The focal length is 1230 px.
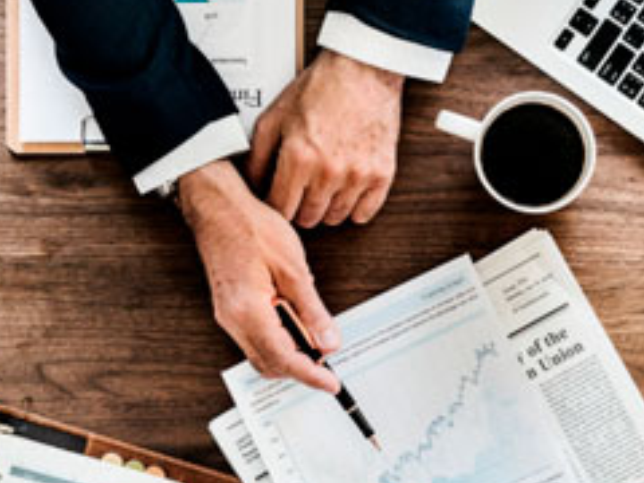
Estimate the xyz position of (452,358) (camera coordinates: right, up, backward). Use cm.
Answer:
(13, -12, -126)

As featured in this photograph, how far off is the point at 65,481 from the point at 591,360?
55cm

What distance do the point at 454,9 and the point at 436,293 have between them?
0.29 m

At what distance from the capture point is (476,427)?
49.5 inches

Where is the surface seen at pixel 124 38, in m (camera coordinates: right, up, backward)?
(-0.19, 0.19, -1.17)

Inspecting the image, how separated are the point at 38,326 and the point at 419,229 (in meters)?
0.41

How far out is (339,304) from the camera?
1273mm

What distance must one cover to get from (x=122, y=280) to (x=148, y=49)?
248 mm

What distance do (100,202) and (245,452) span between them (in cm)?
30

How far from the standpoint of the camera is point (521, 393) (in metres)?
1.26

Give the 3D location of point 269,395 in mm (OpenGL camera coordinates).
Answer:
(-53, -158, -1257)

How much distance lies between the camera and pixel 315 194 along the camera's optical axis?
4.05 ft

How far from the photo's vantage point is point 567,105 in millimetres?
1198

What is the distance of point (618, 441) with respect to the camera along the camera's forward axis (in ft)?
4.16

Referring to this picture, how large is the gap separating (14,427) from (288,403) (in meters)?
0.28

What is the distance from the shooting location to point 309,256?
50.3 inches

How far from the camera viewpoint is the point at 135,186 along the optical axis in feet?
4.15

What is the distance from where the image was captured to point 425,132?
50.5 inches
